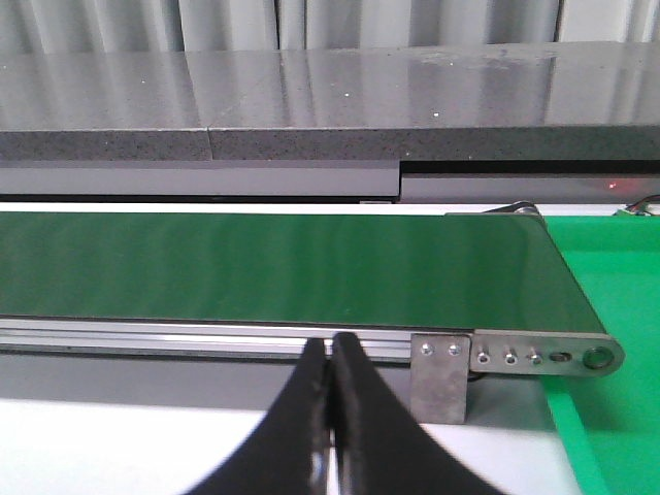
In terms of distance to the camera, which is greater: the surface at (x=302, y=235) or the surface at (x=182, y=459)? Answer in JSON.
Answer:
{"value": "surface at (x=302, y=235)"}
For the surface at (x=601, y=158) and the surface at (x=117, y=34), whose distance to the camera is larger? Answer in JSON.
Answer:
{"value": "surface at (x=117, y=34)"}
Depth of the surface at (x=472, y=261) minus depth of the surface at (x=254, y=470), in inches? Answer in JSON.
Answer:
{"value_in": 11.6}
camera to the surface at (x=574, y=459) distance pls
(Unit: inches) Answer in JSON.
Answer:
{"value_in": 10.5}
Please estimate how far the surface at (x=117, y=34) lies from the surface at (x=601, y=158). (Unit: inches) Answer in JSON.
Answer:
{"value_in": 44.0}
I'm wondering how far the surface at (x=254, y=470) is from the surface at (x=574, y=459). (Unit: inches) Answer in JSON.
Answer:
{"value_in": 10.2}
